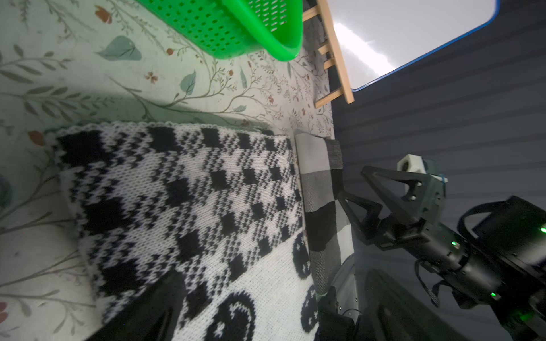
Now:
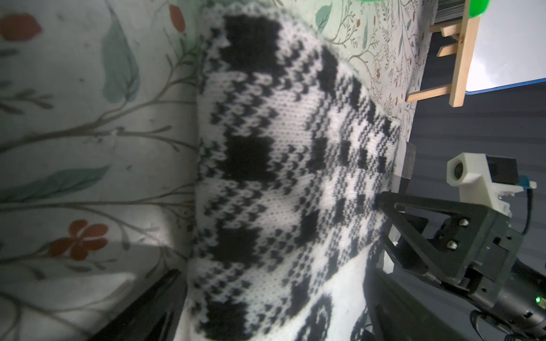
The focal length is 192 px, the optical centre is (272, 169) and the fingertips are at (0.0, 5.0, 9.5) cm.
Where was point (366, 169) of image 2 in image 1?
[256, 183]
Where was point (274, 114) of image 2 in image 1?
[116, 182]
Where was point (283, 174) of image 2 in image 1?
[141, 216]
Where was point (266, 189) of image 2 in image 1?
[128, 230]
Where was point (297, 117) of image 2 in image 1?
[139, 176]
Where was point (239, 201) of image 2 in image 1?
[108, 245]
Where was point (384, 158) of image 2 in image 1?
[277, 168]
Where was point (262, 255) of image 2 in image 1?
[147, 278]
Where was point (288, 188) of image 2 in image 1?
[150, 224]
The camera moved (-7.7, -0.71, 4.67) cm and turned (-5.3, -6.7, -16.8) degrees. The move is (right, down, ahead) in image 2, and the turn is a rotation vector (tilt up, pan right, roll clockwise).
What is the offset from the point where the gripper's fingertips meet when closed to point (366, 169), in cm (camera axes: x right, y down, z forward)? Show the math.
Match in image 1: (256, 183)
Lens distortion: small
Without the rotation = (256, 183) rotated by (5.3, 6.7, 16.8) degrees = (277, 164)
Disparity in x = 277 - 366 = -89 px
Pixels from centre = 277 - 272 = 5 px
Depth = (focal length · move right - pixels from centre · move ahead) / disparity = (192 · (-7.7) - 5 · 4.67) / (-89) = (-1478.4 - 23.35) / (-89) = -1501.75 / (-89) = 16.9 cm
Right of the camera = (x - centre x) · depth / focal length = (366 - 272) · 16.9 / 192 = 8.3 cm
Down from the camera = (y - centre y) · depth / focal length = (169 - 169) · 16.9 / 192 = 0.0 cm
From the fingertips = (right, down, depth) - fingertips = (8.3, 0.0, 16.9) - (0.0, 5.0, 9.5) = (8.3, -5.0, 7.4) cm
Between the fingers? no
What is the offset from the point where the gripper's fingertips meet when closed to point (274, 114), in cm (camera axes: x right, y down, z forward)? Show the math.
Match in image 1: (116, 182)
Lens distortion: small
Without the rotation = (116, 182) rotated by (5.3, 6.7, 16.8) degrees = (154, 125)
Disparity in x = 154 - 274 = -120 px
Pixels from centre = 154 - 272 = -118 px
Depth = (focal length · move right - pixels from centre · move ahead) / disparity = (192 · (-7.7) - (-118) · 4.67) / (-120) = (-1478.4 - (-551.06)) / (-120) = -927.34 / (-120) = 7.7 cm
Right of the camera = (x - centre x) · depth / focal length = (274 - 272) · 7.7 / 192 = 0.1 cm
Down from the camera = (y - centre y) · depth / focal length = (114 - 169) · 7.7 / 192 = -2.2 cm
From the fingertips = (right, down, depth) - fingertips = (0.1, -2.2, 7.7) - (0.0, 5.0, 9.5) = (0.1, -7.2, -1.8) cm
Between the fingers? no
